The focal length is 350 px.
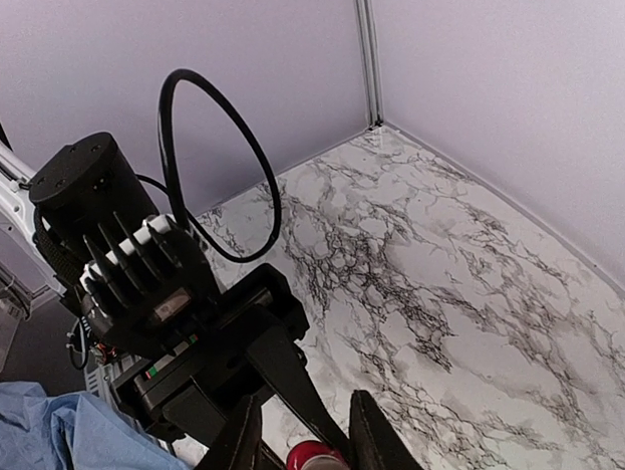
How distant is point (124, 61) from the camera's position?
52.1 cm

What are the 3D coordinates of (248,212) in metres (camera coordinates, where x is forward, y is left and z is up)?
(0.708, 0.133, 0.047)

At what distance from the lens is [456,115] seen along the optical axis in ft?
2.150

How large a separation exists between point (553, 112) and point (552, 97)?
2.5 cm

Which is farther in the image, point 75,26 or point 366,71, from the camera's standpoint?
point 366,71

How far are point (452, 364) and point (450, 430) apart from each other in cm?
9.3

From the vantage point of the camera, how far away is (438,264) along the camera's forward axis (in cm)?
53.8

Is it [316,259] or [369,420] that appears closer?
[369,420]

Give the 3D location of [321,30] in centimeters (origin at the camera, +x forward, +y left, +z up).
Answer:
(69.3, -2.4, 46.3)

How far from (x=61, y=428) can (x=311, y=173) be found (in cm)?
69.5

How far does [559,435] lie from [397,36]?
0.798 metres

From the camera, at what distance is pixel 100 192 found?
14.8 cm

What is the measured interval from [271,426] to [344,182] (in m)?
0.492

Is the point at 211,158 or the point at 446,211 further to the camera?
the point at 211,158

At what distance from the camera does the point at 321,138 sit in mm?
868

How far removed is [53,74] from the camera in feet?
1.497

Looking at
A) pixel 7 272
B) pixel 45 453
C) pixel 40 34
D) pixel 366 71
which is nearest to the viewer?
pixel 45 453

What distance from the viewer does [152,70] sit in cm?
56.1

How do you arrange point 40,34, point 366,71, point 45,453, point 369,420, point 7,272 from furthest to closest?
point 366,71 > point 7,272 > point 40,34 > point 45,453 > point 369,420

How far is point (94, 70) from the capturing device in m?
0.499

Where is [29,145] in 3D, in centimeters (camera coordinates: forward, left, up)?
(49.3, 54.2, 17.3)

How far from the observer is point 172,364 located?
13.5 centimetres

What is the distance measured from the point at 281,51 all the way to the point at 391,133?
33.2 centimetres
